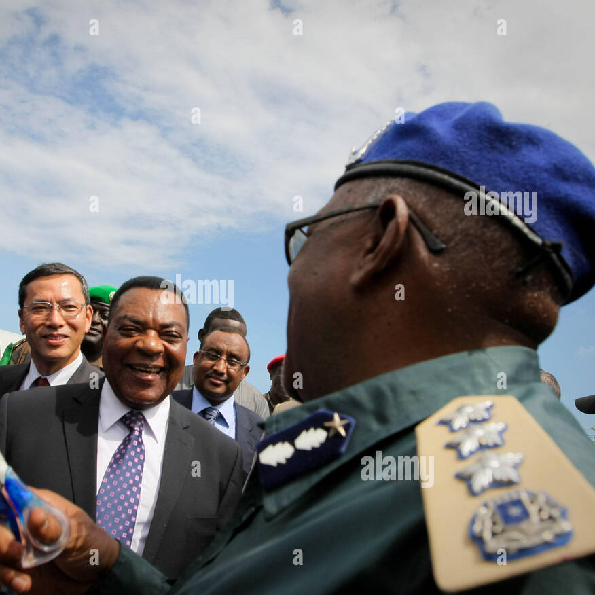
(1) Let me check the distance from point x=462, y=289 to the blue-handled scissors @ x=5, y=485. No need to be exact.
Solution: 0.42m
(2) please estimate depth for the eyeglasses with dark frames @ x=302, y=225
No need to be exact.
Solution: 0.72m
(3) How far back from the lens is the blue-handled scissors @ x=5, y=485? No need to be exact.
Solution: 0.54m
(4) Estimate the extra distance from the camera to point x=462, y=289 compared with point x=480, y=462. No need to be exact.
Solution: 0.12m
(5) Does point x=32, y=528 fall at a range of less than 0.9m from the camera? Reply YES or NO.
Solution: YES
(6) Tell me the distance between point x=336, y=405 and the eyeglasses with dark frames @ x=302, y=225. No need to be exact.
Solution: 0.20m
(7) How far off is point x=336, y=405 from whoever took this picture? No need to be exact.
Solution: 0.61m
